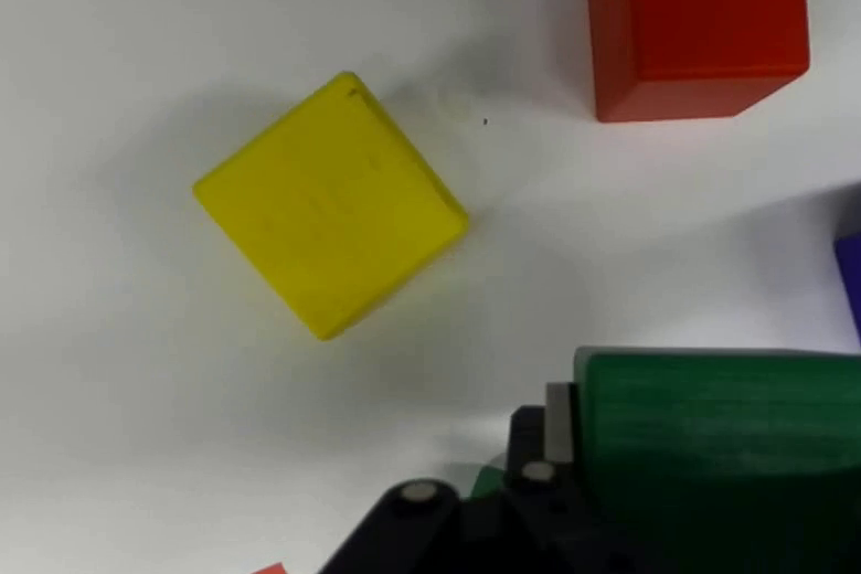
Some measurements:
From the camera's view, to catch the yellow cube at (328, 201) before it topples sideways into the red cube at (701, 43), put the support on its left or right side?
A: right
B: left
A
Counting objects from the left edge of the photo, would the yellow cube at (328, 201) be counted before the red cube at (701, 43)?
A: no
B: yes
B
If the image is revealed gradually from the bottom up, which of the red cube at (701, 43) or the yellow cube at (328, 201) appears first?
A: the yellow cube
B: the red cube
A
